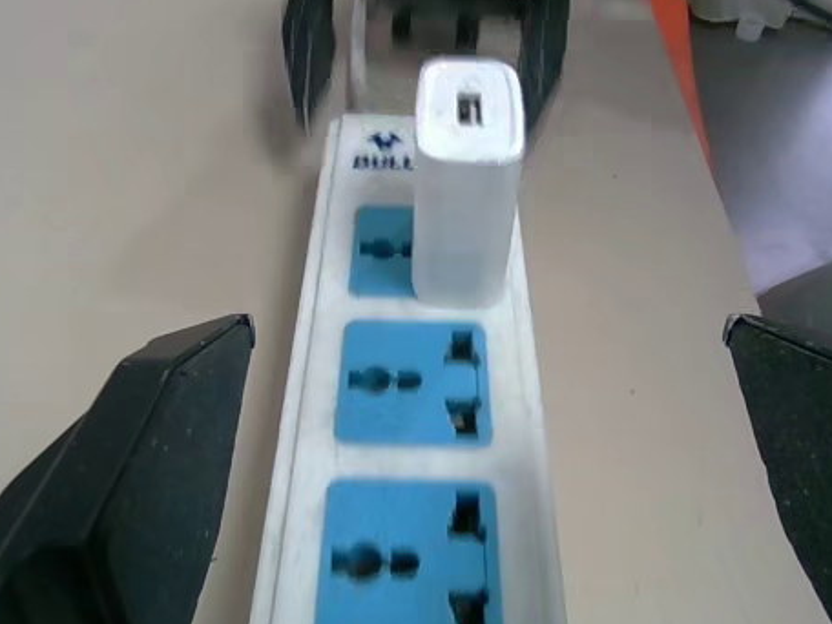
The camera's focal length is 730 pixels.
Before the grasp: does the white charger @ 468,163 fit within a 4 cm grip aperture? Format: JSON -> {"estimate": true}
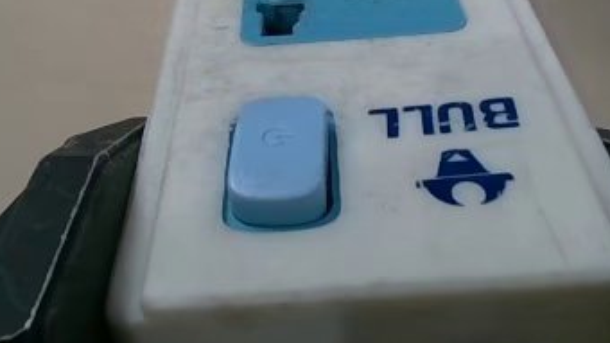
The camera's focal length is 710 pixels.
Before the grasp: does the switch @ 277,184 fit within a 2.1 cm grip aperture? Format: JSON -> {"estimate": true}
